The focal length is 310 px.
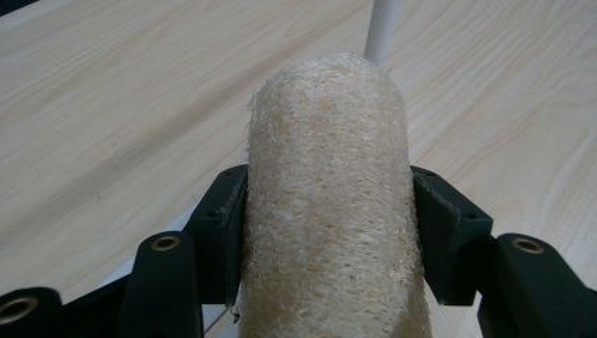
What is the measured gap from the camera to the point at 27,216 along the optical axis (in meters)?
0.159

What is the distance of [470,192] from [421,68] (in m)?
0.093

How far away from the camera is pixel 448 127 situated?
7.22 inches

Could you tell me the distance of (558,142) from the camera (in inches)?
6.96

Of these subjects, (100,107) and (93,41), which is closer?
(100,107)

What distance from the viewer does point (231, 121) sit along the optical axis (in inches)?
7.38

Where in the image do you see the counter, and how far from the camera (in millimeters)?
(106, 106), 195 millimeters

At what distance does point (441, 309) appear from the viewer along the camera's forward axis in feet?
0.429

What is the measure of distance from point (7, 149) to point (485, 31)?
1.071 feet

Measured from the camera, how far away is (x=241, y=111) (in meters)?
0.191

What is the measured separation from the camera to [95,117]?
191 millimetres

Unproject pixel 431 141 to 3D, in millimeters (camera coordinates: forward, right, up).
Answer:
(178, 78, 16)

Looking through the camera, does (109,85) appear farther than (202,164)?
Yes

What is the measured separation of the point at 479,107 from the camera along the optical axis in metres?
0.190

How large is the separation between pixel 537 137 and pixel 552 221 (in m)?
0.053

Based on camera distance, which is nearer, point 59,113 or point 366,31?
point 59,113

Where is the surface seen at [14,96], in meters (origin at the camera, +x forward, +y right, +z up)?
(0.200, -0.187, 0.048)
